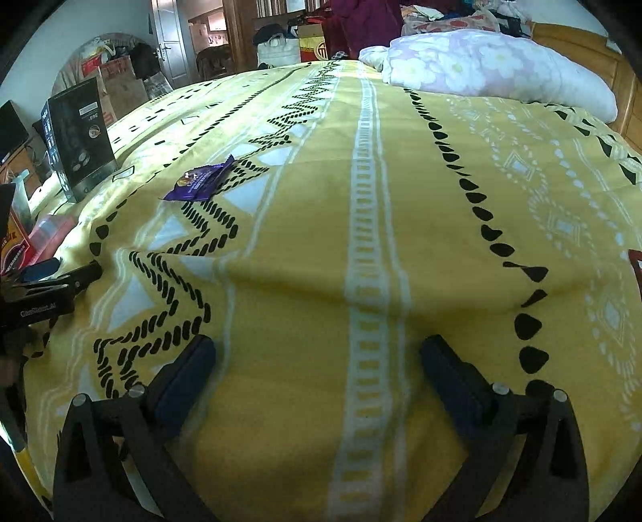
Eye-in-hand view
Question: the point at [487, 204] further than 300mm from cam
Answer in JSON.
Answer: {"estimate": false}

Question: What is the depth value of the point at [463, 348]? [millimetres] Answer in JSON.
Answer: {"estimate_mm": 93}

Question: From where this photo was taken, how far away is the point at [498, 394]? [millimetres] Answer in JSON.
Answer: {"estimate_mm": 57}

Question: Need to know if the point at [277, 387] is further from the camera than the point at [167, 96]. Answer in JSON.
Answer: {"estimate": false}

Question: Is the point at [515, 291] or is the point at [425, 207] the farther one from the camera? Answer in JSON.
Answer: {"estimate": "point at [425, 207]"}

